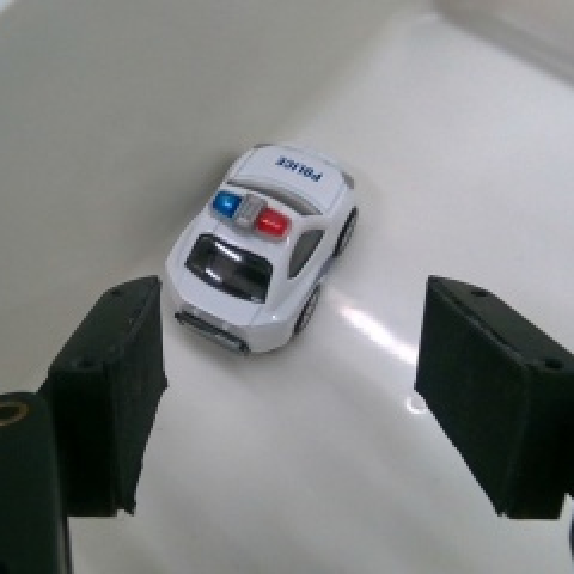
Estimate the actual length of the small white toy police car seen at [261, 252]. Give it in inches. Roughly 2.5 inches.
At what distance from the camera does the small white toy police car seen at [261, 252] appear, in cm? Roughly 13.1 centimeters.
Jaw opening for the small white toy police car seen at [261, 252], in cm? Roughly 3.7 centimeters.
